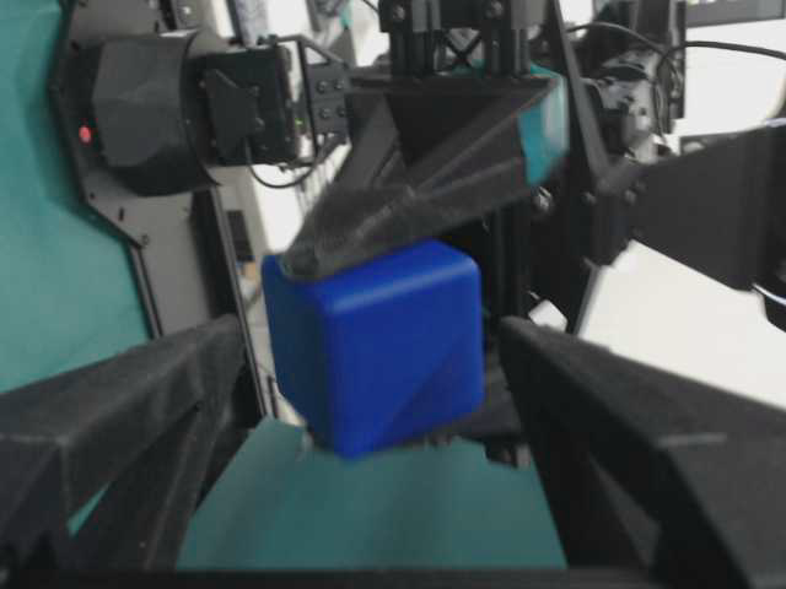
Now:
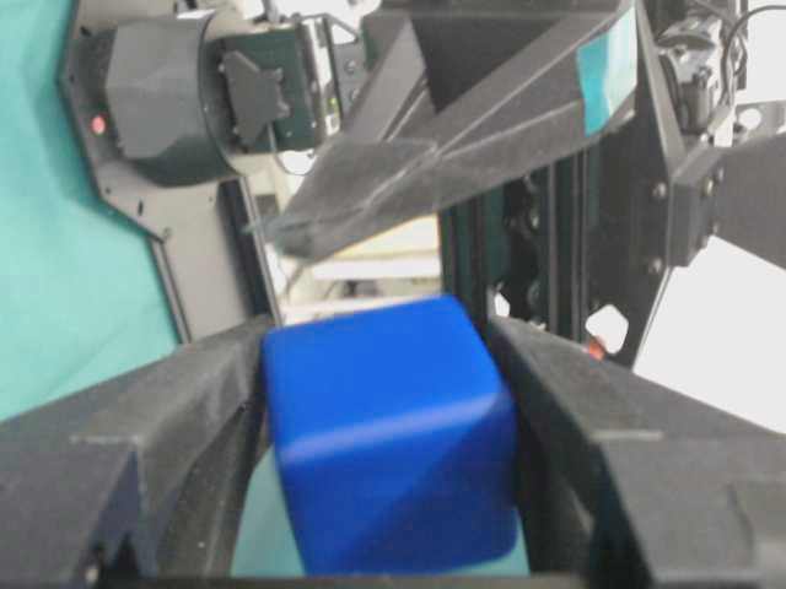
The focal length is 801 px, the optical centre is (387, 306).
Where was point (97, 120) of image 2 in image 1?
[84, 130]
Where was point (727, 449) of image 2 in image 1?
on the gripper
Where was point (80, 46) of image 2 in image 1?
[70, 59]
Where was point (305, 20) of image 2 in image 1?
[280, 42]
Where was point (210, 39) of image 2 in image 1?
[192, 57]
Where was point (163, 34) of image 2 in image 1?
[148, 51]
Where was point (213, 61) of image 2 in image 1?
[194, 78]
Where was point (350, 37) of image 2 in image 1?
[321, 59]
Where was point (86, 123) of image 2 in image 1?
[74, 132]
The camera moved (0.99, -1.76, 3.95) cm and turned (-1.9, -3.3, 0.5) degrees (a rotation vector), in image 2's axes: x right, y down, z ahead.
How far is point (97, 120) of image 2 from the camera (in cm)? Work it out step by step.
In image 1: (84, 130)
Lens distortion: small
Without the rotation = (84, 130) rotated by (1.9, 3.3, -0.5) degrees = (132, 108)
Disparity in x = 132 - 97 = 35 px
Pixels from centre = 132 - 387 = -255 px
Depth = (focal length * move right - pixels from centre * move ahead) / disparity = (801 * 0.99 - (-255) * 3.95) / 35 = (792.99 - (-1007.25)) / 35 = 1800.24 / 35 = 51.4 cm
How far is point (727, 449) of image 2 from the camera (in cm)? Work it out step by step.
In image 1: it moves with the camera, so can't triangulate
Depth by eye ~ 8.5 cm
